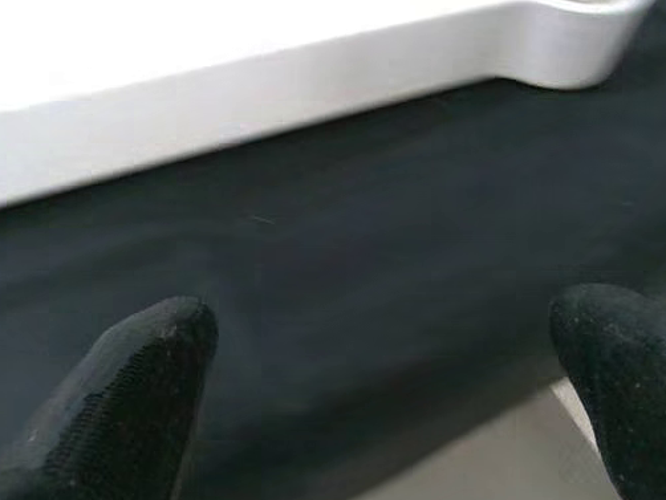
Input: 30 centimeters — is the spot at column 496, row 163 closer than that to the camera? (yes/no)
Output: Yes
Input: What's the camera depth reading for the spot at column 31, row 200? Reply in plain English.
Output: Roughly 19.4 centimeters.
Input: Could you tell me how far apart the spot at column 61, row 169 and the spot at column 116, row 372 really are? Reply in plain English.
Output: About 15.1 centimeters apart.
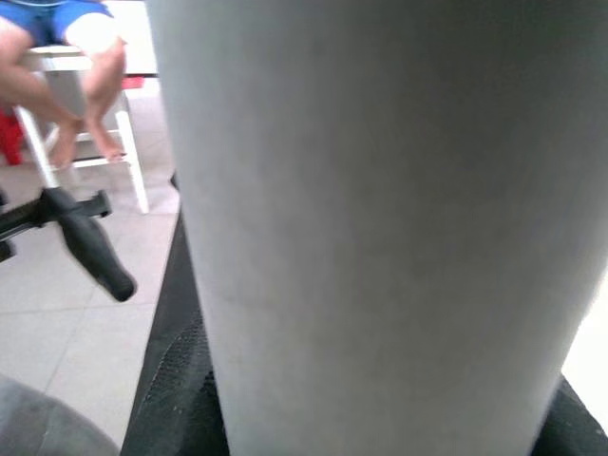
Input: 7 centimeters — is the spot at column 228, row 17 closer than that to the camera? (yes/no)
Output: Yes
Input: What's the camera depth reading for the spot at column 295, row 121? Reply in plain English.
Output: Roughly 4.2 centimeters.
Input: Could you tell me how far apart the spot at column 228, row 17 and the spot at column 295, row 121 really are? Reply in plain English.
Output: About 1.3 centimeters apart.
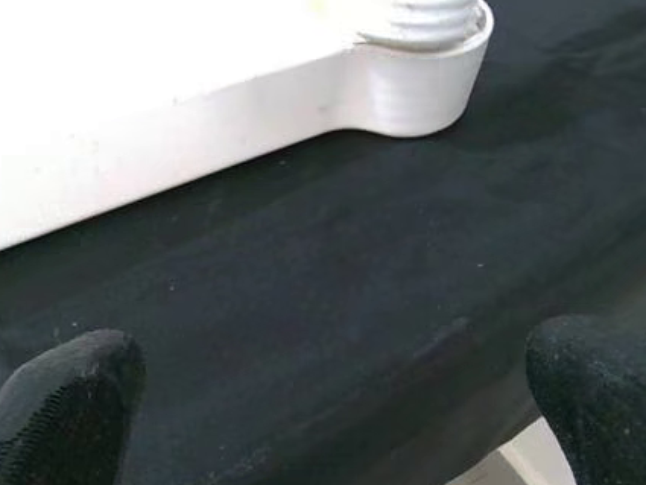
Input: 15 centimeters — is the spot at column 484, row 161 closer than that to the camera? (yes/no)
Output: No
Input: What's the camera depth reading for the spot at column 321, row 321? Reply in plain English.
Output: Roughly 20.9 centimeters.
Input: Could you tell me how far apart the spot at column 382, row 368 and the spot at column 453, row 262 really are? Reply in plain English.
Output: About 5.2 centimeters apart.
